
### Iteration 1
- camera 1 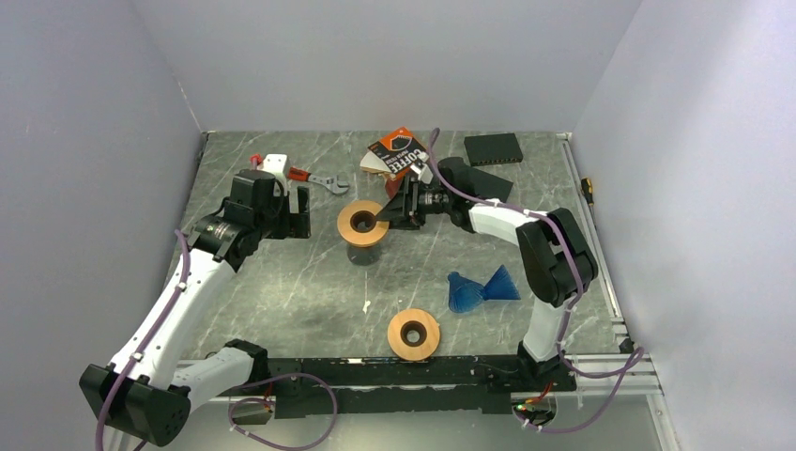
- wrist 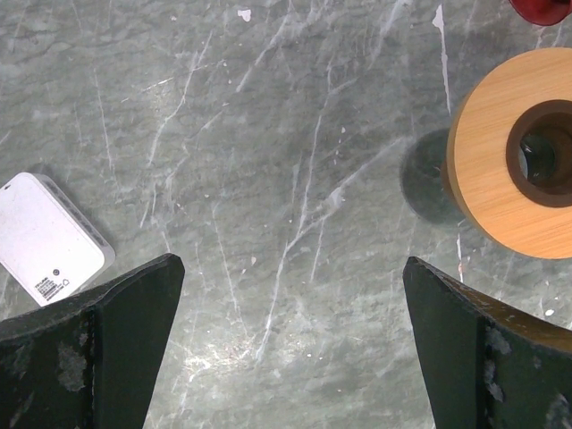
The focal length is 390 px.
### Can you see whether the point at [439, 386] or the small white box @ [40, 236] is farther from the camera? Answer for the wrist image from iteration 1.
The small white box @ [40, 236].


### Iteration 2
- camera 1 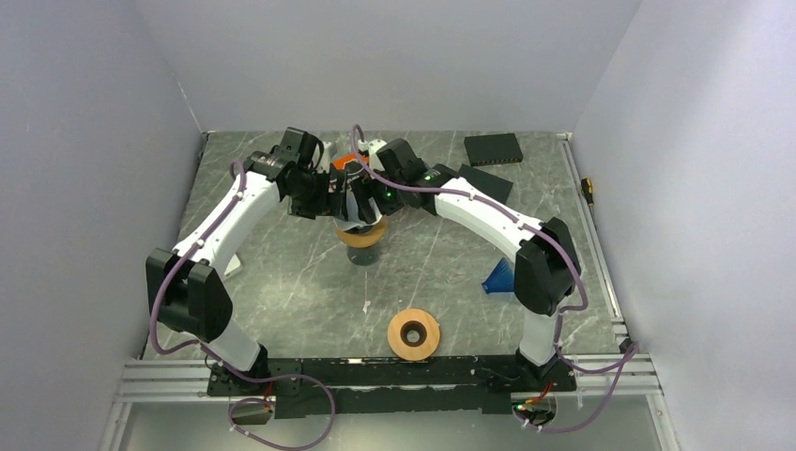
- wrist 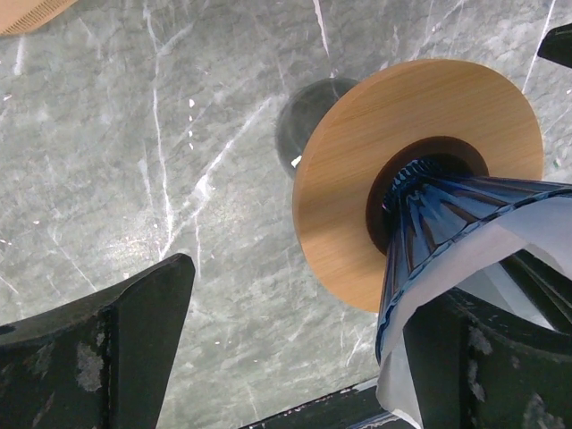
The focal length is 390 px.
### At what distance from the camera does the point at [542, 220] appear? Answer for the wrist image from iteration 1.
About 20.9 cm.


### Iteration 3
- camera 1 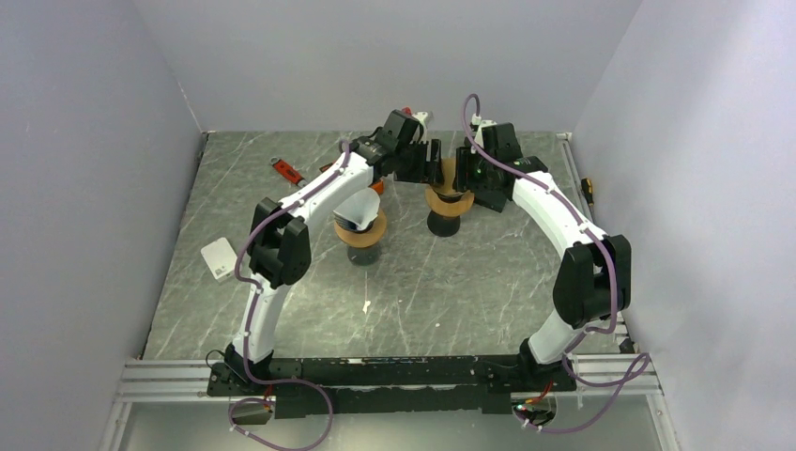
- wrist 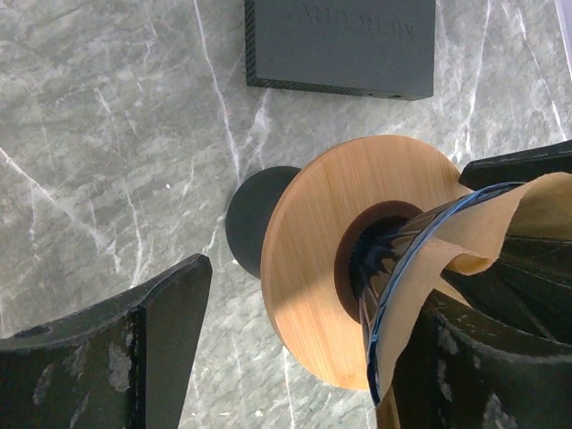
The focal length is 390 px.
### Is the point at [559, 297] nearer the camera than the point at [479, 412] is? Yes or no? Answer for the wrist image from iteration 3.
No.

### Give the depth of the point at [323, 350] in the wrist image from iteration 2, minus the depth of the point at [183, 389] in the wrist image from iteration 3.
26.2 cm.

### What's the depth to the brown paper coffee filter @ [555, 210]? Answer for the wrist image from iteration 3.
About 11.8 cm.

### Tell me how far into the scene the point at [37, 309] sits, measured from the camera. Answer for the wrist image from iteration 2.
About 30.5 cm.

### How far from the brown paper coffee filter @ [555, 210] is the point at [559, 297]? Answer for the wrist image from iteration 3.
About 2.9 cm.

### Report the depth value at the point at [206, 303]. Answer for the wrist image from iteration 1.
About 35.7 cm.

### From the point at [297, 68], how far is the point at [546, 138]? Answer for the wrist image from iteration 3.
About 32.5 cm.

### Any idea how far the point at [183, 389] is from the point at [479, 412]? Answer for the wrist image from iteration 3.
About 9.1 cm.

